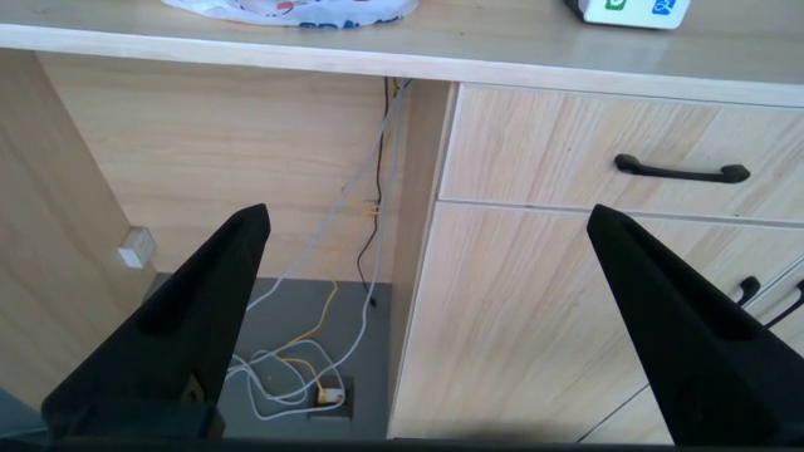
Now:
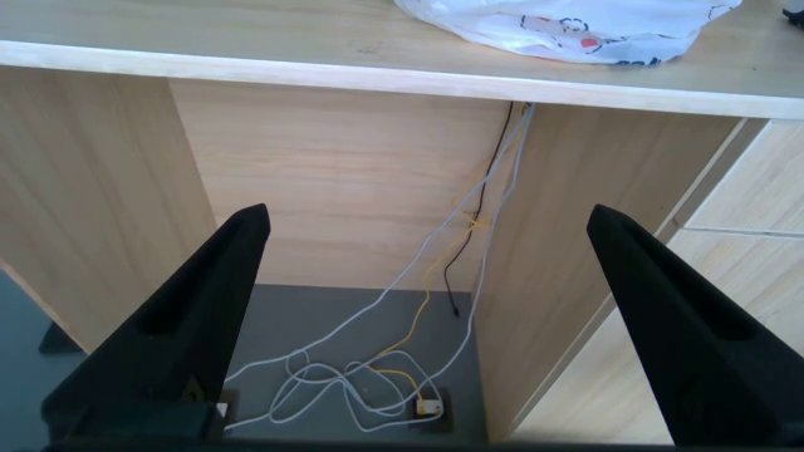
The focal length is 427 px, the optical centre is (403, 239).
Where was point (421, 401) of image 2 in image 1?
[322, 389]
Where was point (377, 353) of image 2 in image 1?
[286, 342]
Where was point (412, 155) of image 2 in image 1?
[302, 141]
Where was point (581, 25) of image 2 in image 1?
out of view
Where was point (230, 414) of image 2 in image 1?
hidden
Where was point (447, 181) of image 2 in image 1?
[342, 168]
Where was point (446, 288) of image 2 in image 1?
[360, 278]
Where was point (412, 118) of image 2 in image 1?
[293, 104]
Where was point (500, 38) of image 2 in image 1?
[190, 2]
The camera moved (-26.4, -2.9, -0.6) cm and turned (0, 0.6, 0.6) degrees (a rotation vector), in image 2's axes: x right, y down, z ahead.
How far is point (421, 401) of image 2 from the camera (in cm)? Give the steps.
Same point in image 1: (322, 389)
Lens distortion: small
Without the rotation = (322, 389) rotated by (0, -0.6, -0.6) degrees = (319, 390)
Parallax in x = 319 - 421 = -102 px
Pixels from centre = 319 - 403 = -84 px
Depth = (focal length * move right - pixels from centre * move ahead) / parallax = (427 * (-26.4) - (-84) * (-0.6)) / (-102) = (-11272.8 - 50.4) / (-102) = -11323.2 / (-102) = 111.0 cm
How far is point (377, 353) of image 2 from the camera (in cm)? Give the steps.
Same point in image 1: (286, 342)
Lens distortion: small
Without the rotation = (286, 342) rotated by (0, -0.6, -0.6) degrees = (282, 344)
Parallax in x = 282 - 377 = -95 px
Pixels from centre = 282 - 403 = -121 px
Depth = (focal length * move right - pixels from centre * move ahead) / parallax = (427 * (-26.4) - (-121) * (-0.6)) / (-95) = (-11272.8 - 72.6) / (-95) = -11345.4 / (-95) = 119.4 cm
